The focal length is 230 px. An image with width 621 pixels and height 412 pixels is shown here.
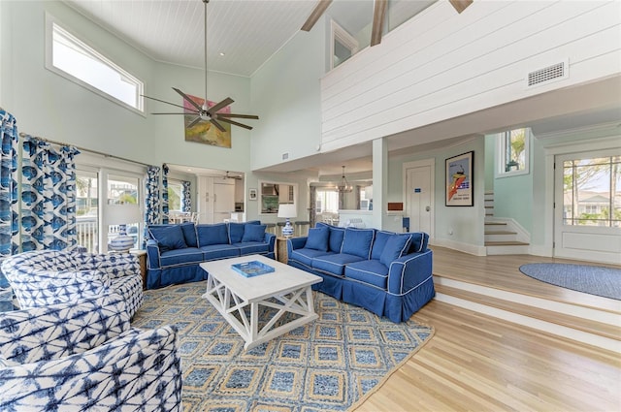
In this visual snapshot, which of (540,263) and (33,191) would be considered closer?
(33,191)

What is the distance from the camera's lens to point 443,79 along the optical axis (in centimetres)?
288

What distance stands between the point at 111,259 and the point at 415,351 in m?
3.37

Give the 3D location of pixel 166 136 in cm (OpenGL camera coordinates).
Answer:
(-328, 159, -529)

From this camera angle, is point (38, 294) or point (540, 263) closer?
point (38, 294)

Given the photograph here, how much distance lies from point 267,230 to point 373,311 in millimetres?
4725

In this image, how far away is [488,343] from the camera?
209cm

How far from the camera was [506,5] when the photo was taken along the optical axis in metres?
2.38

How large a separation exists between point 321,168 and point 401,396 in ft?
20.3

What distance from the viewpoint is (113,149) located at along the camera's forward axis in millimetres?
4016

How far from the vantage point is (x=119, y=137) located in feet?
13.7

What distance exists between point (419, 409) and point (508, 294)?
6.56 feet

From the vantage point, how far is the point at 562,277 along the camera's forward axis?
10.0 feet

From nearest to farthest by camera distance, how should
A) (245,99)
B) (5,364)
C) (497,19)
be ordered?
(5,364) < (497,19) < (245,99)

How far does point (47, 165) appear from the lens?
288 cm

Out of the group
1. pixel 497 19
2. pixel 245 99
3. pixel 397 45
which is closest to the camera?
pixel 497 19

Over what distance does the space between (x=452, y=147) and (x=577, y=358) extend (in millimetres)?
4192

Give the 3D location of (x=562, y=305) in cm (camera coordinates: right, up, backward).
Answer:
(253, -100, -233)

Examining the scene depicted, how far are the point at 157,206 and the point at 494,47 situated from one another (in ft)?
20.5

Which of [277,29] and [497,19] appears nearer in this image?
[497,19]

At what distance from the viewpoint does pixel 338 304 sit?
2938 mm

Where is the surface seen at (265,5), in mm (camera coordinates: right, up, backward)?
(-765, 3407, -3941)

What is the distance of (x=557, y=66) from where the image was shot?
7.00ft
